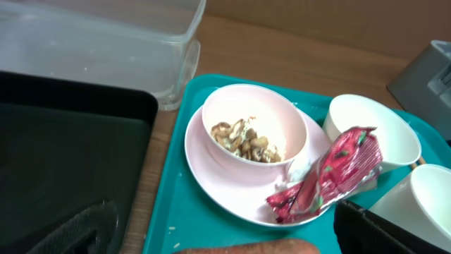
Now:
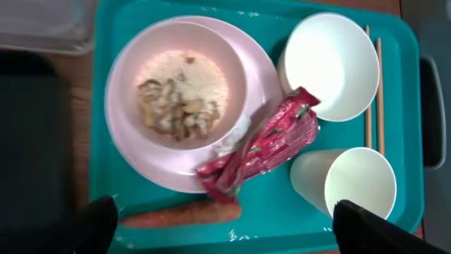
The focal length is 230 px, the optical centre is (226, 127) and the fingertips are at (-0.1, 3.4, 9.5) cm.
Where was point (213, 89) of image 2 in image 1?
[272, 138]
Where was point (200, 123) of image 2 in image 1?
[265, 158]
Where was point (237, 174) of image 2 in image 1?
[314, 196]
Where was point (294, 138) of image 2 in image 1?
[363, 160]
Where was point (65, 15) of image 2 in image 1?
[167, 83]
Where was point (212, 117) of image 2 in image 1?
[275, 156]
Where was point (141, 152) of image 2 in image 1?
[209, 180]
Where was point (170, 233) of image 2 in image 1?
out of view
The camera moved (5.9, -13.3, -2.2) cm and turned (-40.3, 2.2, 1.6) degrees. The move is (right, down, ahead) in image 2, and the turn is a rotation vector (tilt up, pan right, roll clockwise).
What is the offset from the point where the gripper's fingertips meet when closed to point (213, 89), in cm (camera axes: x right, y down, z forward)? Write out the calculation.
Match in image 1: (272, 138)
Lens distortion: small
Corrected for the turn = (272, 138) rotated by (40.3, -2.2, -1.6) degrees = (271, -51)
Shift in y = -51 - 89 = -140 px
Pixels from centre = -51 - 127 = -178 px
Depth = (focal length * move down - pixels from centre * move ahead) / shift = (230 * (-13.3) - (-178) * (-2.2)) / (-140) = (-3059 - 391.6) / (-140) = -3450.6 / (-140) = 24.6 cm
Right of the camera = (x - centre x) * depth / focal length = (213 - 226) * 24.6 / 230 = -1.4 cm
Down from the camera = (y - centre y) * depth / focal length = (89 - 127) * 24.6 / 230 = -4.1 cm
Offset = (right, down, depth) - fingertips = (-1.4, -4.1, 24.6) - (-0.1, 3.4, 9.5) = (-1.3, -7.5, 15.1) cm
Between the fingers? no
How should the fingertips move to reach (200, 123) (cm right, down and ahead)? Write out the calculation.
Match in image 1: (265, 158)
Lens distortion: small
Corrected for the turn = (265, 158) rotated by (40.3, -2.2, -1.6) degrees = (260, -21)
Shift in y = -21 - 123 = -144 px
Pixels from centre = -21 - 127 = -148 px
Depth = (focal length * move down - pixels from centre * move ahead) / shift = (230 * (-13.3) - (-148) * (-2.2)) / (-144) = (-3059 - 325.6) / (-144) = -3384.6 / (-144) = 23.5 cm
Right of the camera = (x - centre x) * depth / focal length = (200 - 226) * 23.5 / 230 = -2.7 cm
Down from the camera = (y - centre y) * depth / focal length = (123 - 127) * 23.5 / 230 = -0.4 cm
Offset = (right, down, depth) - fingertips = (-2.7, -0.4, 23.5) - (-0.1, 3.4, 9.5) = (-2.6, -3.8, 14.0) cm
Between the fingers? no
